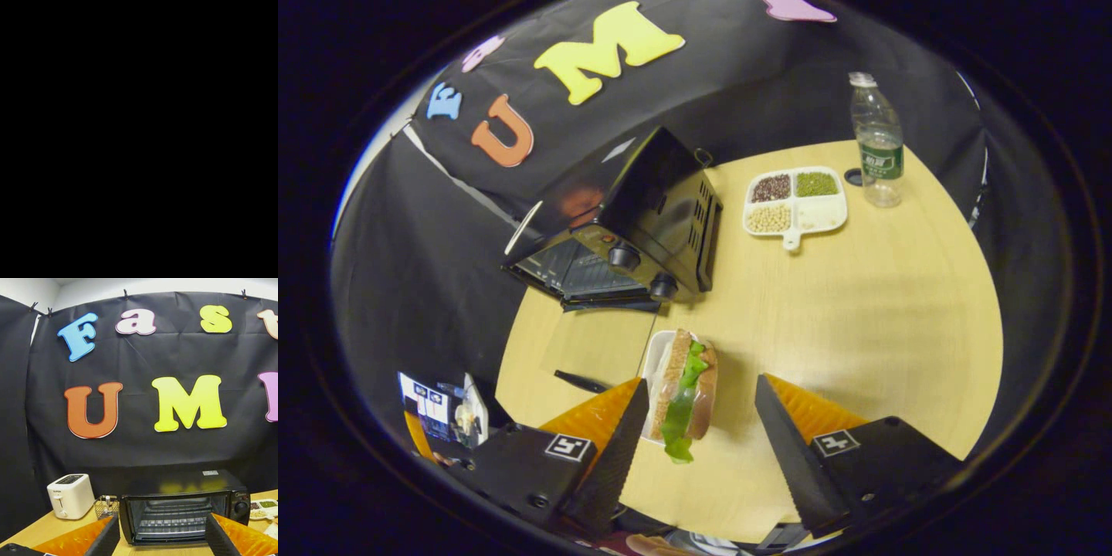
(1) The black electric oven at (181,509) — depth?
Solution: about 54.5 cm
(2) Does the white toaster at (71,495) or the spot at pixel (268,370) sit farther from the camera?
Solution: the spot at pixel (268,370)
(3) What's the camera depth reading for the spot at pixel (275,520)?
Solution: about 38.7 cm
